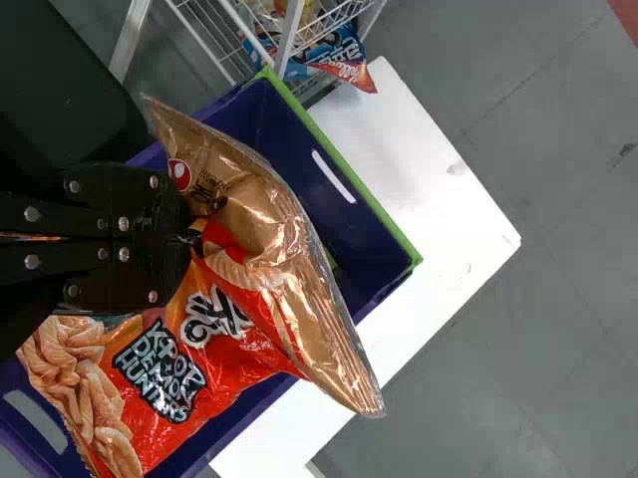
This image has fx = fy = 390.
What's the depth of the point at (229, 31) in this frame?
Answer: 112.7 cm
